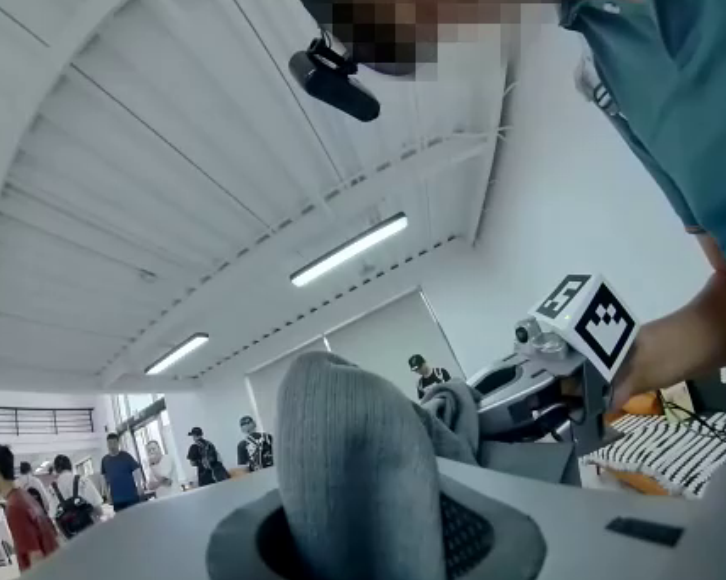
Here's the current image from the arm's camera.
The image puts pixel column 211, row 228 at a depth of 1.8 m.
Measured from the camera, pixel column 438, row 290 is 3.7 m away.
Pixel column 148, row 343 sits 2.4 m from the camera.
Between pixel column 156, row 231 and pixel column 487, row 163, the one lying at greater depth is pixel column 487, row 163.
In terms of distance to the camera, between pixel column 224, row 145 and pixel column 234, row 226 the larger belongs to pixel column 234, row 226.
